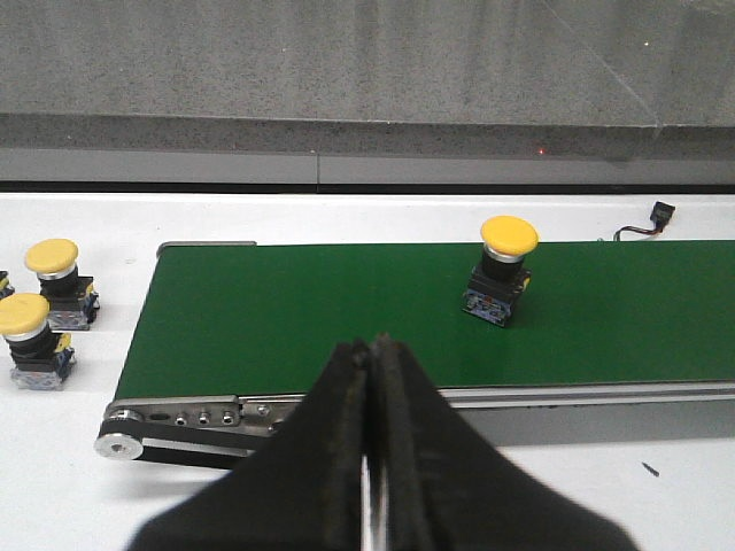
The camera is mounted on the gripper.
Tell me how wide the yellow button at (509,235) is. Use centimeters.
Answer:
approximately 3.9cm
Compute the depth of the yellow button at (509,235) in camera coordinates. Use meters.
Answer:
approximately 0.388m
